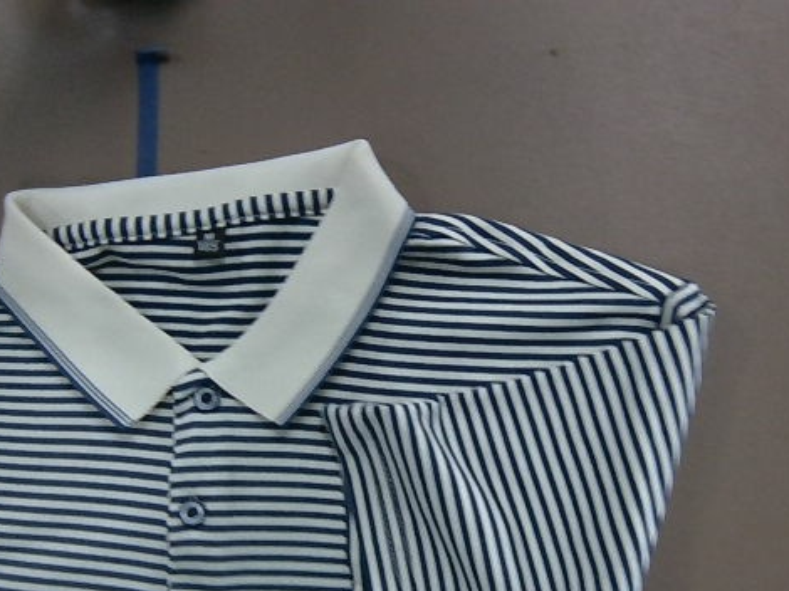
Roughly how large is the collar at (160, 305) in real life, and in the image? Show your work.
True size ≈ 16.3 cm
Edges: (27, 325), (388, 271)
Size in the image = √((388 − 27)² + (325 − 271)²) = 365 px
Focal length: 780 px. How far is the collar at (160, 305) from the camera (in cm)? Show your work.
Distance from the camera = focal length × true size ÷ size in the image = 780 × 16.3 ÷ 365 = 34.8 cm
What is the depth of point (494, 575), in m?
0.309
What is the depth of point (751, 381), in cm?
31.8
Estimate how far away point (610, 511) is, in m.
0.307
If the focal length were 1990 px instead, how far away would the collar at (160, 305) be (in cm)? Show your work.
Distance from the camera = focal length × true size ÷ size in the image = 1990 × 16.3 ÷ 365 = 88.9 cm
